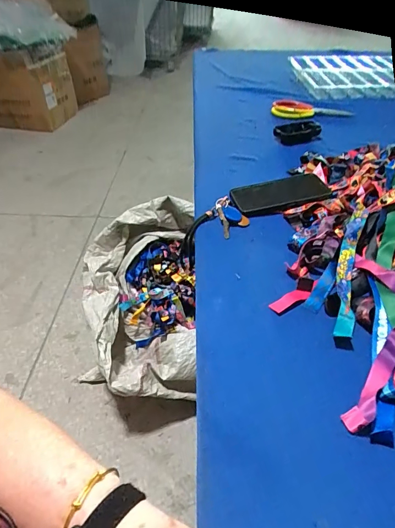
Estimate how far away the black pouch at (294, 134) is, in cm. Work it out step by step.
Edge pixels: (274, 136), (321, 128)
True size across the line of sight ≈ 11.0 cm
Size in pixels = √((321 - 274)² + (136 - 128)²) = 48 px
Focal length ≈ 370 px
Depth = focal length × true size / size in pixels = 370 × 11.0 / 48 = 84.8 cm
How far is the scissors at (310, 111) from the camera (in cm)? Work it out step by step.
Edge pixels: (271, 106), (351, 116)
True size across the line of sight ≈ 21.7 cm
Size in pixels = √((351 - 271)² + (116 - 106)²) = 81 px
Depth = focal length × true size / size in pixels = 370 × 21.7 / 81 = 99.1 cm
